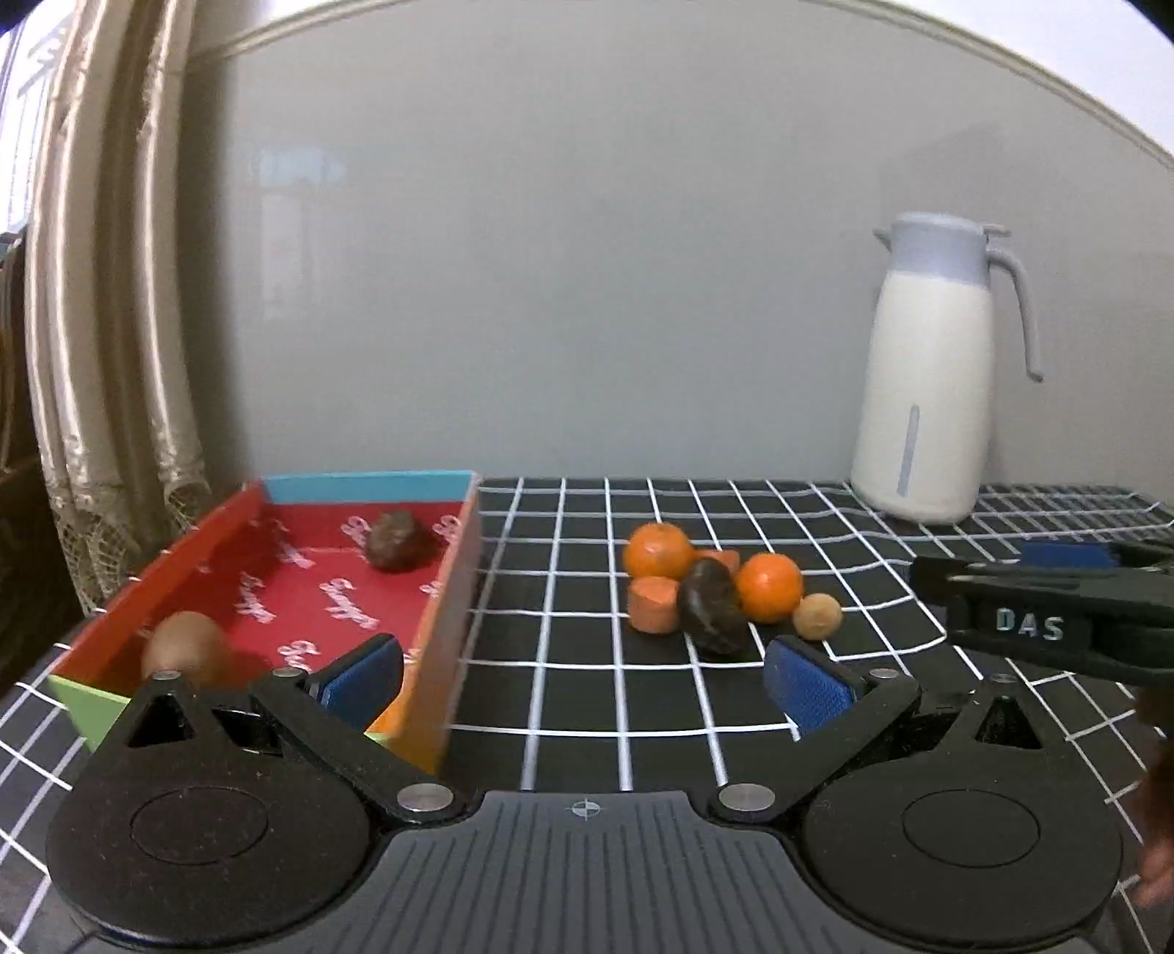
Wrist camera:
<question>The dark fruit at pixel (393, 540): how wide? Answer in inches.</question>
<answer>roughly 1.6 inches</answer>
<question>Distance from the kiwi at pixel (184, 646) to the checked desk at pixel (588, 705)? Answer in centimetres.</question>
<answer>roughly 18.5 centimetres</answer>
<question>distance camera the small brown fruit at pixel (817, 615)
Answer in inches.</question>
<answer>roughly 10.5 inches</answer>
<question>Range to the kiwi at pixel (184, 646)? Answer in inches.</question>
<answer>roughly 7.3 inches</answer>
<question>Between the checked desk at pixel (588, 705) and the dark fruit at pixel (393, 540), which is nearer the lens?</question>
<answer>the checked desk</answer>
